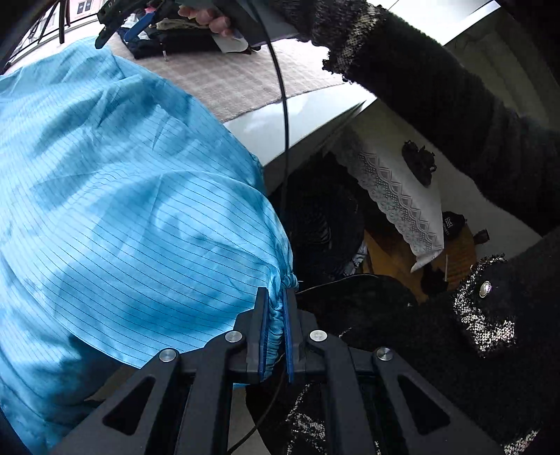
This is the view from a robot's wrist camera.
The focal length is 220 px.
Prompt: Of the spot at pixel column 186, row 141 and the spot at pixel column 187, row 264, which lies nearer to the camera?
Response: the spot at pixel column 187, row 264

Prompt: Of the spot at pixel column 277, row 80 and the spot at pixel column 119, row 248, which lies nearer to the camera?
Response: the spot at pixel column 119, row 248

Prompt: Of the spot at pixel column 197, row 176 and the spot at pixel column 106, row 273, which lies nearer to the camera?
Response: the spot at pixel column 106, row 273

Prompt: How much distance lies between the spot at pixel column 106, row 273 and the spot at pixel column 187, row 264, point to point?
Response: approx. 0.052 m

Prompt: How much distance separates the camera from the spot at pixel column 171, row 91?
Response: approx. 0.158 m

